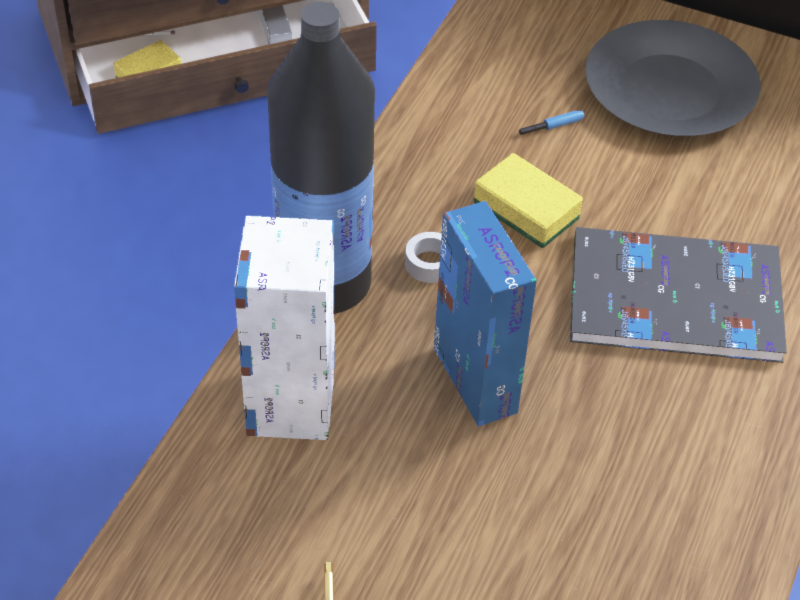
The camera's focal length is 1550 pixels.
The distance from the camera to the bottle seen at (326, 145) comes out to 1.3 m.
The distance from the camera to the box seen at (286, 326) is 1.2 m.
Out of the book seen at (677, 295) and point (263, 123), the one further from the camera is point (263, 123).
